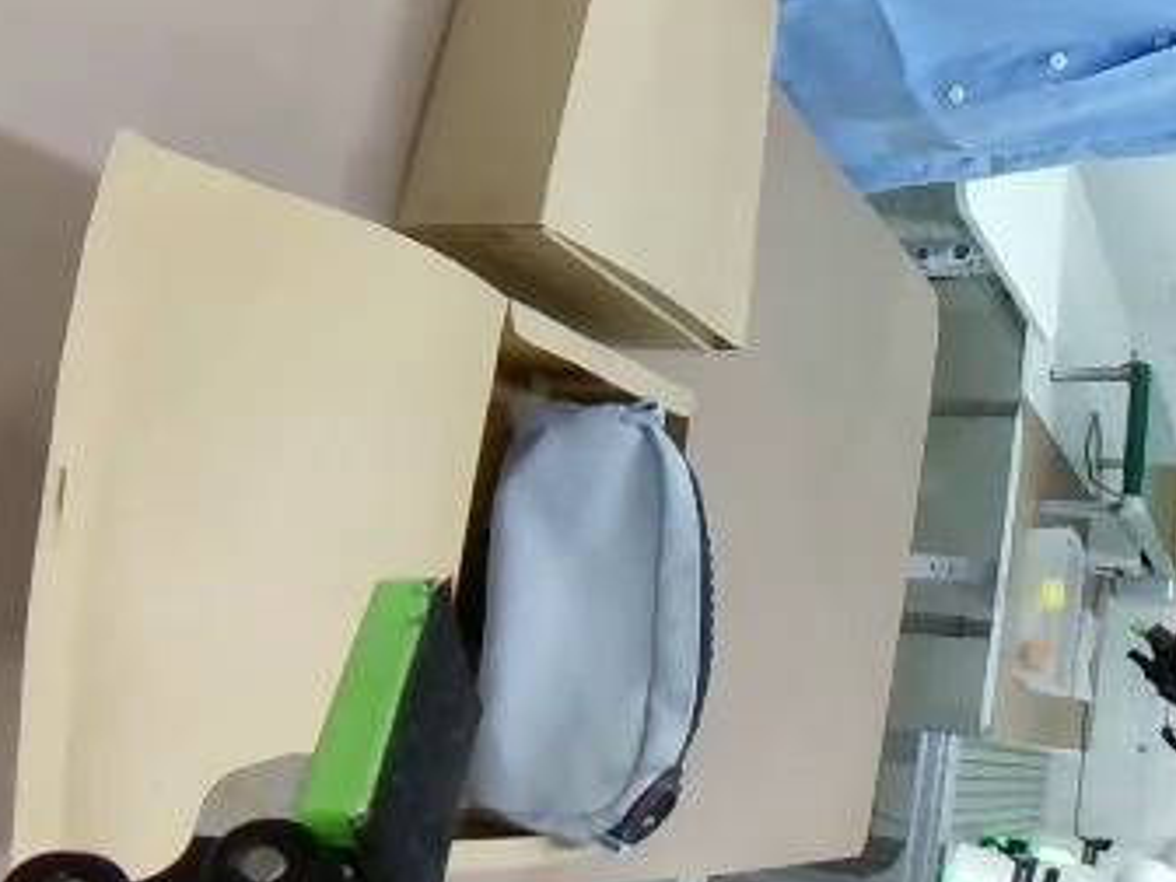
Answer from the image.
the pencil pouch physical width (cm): 11
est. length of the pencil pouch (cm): 21
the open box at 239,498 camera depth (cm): 39
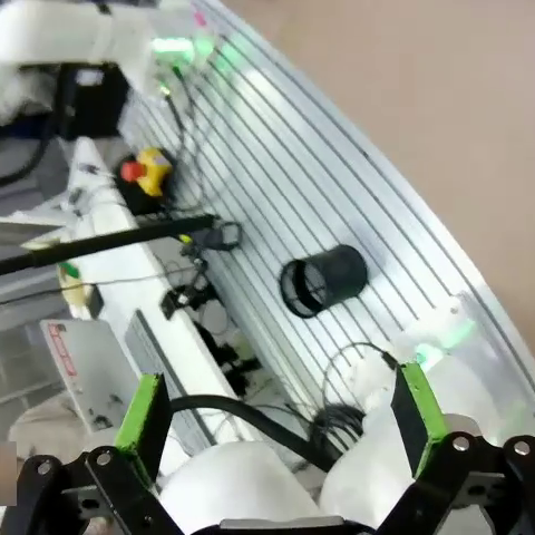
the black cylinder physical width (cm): 7
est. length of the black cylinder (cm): 13
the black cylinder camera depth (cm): 50
